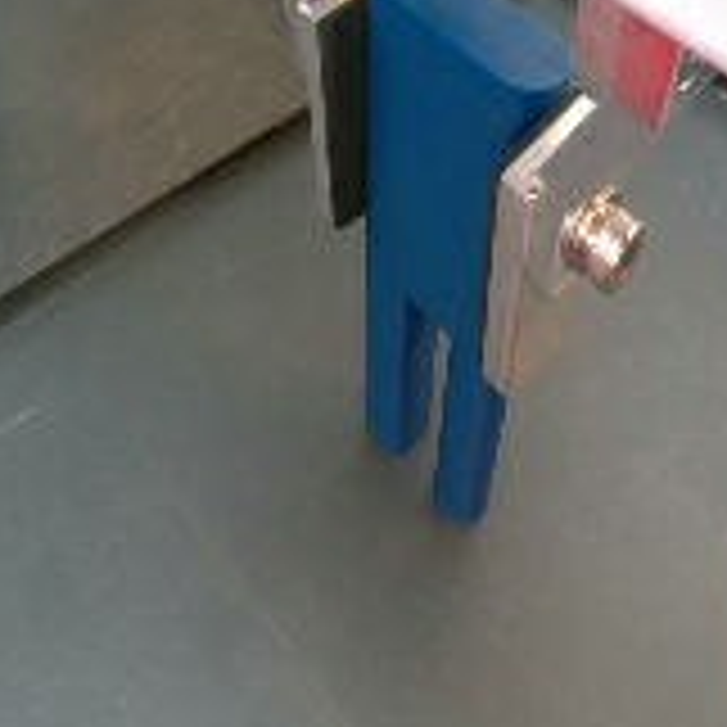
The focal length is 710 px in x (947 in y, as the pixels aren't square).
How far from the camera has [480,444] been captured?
6.42 inches

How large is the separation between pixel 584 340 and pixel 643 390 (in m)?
0.021

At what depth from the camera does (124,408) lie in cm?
20.4

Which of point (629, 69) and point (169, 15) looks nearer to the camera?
point (629, 69)

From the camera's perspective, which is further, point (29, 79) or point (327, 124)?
point (29, 79)

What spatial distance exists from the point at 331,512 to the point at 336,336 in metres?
0.048

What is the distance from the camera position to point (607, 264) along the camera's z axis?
0.352 ft

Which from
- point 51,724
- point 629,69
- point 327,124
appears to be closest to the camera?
point 629,69

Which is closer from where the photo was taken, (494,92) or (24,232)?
(494,92)

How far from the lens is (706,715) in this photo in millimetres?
160

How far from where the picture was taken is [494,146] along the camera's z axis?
0.117m

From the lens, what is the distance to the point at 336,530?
0.184m

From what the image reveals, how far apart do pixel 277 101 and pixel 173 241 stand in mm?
55

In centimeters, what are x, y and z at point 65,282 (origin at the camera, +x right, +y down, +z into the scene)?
(-9.4, -1.9, 22.8)

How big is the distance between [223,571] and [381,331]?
6.1 cm

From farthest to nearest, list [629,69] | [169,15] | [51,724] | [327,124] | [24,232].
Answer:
[169,15], [24,232], [51,724], [327,124], [629,69]

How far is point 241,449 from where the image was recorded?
197mm

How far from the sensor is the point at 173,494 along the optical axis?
19.0 centimetres

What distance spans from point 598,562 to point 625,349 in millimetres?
60

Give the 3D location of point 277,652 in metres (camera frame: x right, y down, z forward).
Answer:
(-0.020, 0.052, 0.168)

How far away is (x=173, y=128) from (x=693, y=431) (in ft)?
0.590

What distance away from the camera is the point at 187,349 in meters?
0.215

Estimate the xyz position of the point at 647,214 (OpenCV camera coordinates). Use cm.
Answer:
(10.3, -4.0, 25.0)
